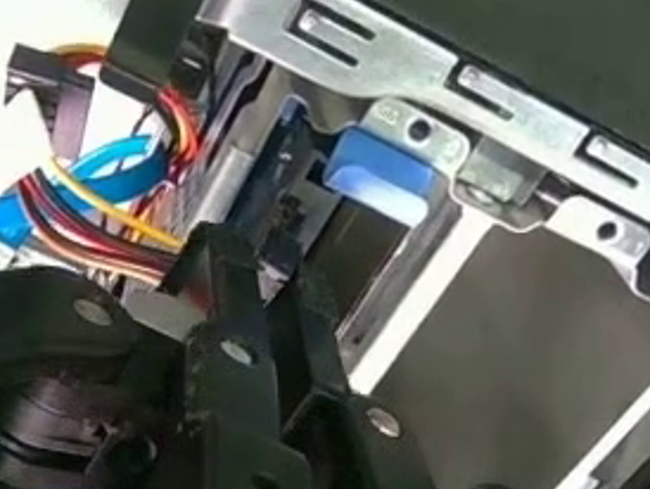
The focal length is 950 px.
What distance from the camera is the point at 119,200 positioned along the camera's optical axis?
0.680ft

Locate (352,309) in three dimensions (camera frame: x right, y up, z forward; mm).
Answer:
(5, -12, 173)

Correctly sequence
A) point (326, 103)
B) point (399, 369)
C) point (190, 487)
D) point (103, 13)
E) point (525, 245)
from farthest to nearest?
point (399, 369), point (103, 13), point (525, 245), point (326, 103), point (190, 487)

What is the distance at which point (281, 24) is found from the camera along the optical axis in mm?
132

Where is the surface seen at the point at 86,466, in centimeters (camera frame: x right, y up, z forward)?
(-2.8, -2.6, 10.7)

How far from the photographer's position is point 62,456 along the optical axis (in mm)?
107

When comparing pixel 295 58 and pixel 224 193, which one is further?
pixel 224 193

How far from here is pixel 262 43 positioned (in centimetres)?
13.3

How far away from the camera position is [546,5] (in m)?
0.130

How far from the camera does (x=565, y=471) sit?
0.583ft

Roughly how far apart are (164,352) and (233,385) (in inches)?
0.43

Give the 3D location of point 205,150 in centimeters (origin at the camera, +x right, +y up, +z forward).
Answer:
(-2.6, 2.0, 20.6)

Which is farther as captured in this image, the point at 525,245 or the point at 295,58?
the point at 525,245

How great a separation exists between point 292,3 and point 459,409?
0.529 ft

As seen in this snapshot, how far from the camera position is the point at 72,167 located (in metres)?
0.177

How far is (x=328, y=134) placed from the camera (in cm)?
15.8

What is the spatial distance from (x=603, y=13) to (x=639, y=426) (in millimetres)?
74

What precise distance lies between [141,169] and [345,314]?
2.59 inches

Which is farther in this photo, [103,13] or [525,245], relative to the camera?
[103,13]

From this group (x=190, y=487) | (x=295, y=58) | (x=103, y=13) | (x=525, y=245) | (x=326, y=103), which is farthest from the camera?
(x=103, y=13)

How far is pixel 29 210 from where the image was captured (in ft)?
0.542
